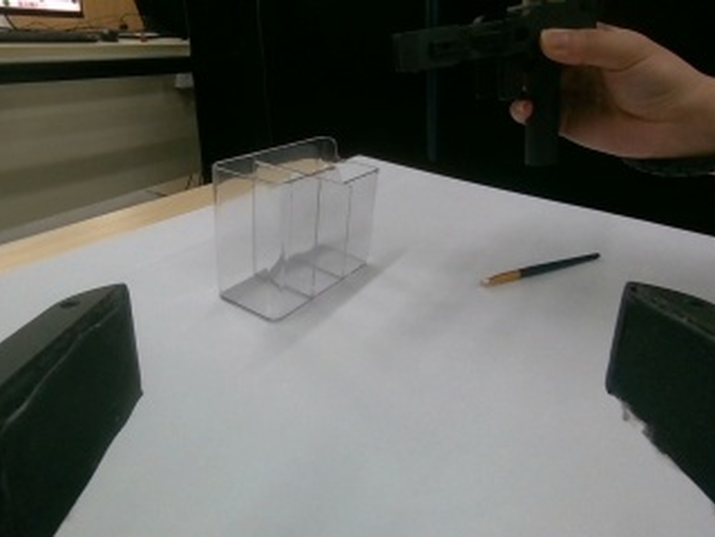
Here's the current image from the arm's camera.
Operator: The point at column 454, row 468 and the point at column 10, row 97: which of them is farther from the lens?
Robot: point at column 10, row 97
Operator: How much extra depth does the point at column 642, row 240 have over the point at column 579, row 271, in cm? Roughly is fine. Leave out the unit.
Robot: 8
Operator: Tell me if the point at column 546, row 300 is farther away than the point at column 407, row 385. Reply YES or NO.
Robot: YES
